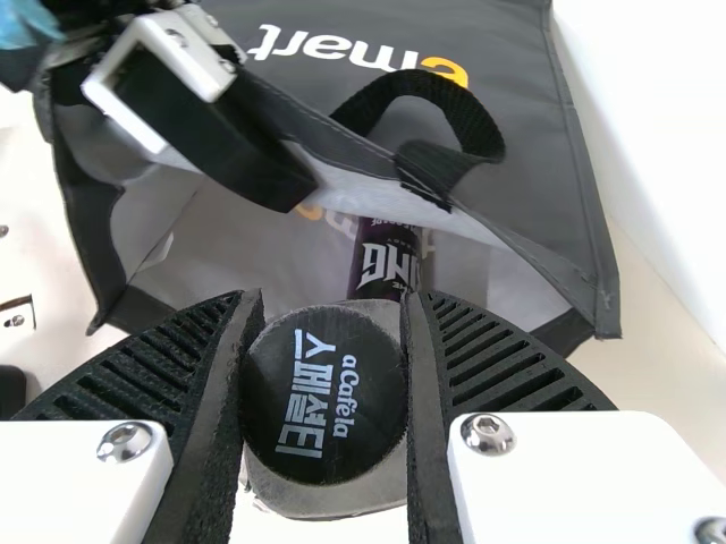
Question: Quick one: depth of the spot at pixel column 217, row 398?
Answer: 7.9 centimetres.

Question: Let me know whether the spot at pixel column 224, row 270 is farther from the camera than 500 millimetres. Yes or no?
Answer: No.

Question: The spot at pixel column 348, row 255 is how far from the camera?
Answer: 38.9 centimetres.

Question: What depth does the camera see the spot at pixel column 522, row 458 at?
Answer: 6.0 centimetres.

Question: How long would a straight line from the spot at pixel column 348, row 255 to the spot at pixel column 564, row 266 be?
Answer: 22.9 centimetres.

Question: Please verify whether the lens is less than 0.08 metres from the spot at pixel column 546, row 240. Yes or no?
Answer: No.

